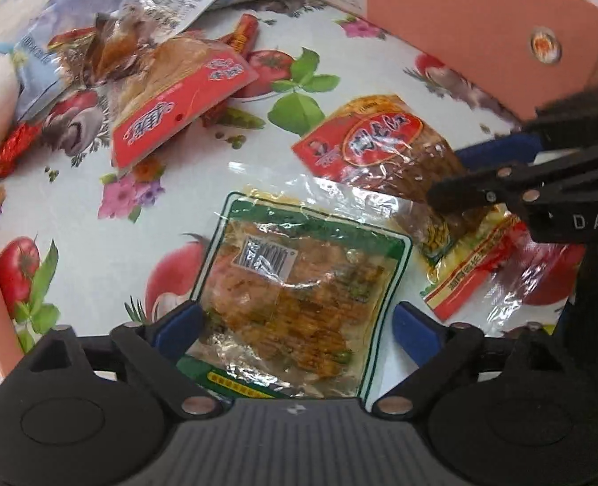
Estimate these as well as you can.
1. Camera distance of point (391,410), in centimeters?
6.0 cm
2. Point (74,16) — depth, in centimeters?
25.2 cm
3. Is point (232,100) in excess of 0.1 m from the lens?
yes
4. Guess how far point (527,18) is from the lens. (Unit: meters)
0.137 m
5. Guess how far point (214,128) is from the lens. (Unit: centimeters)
21.9 cm
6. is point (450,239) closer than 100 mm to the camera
no
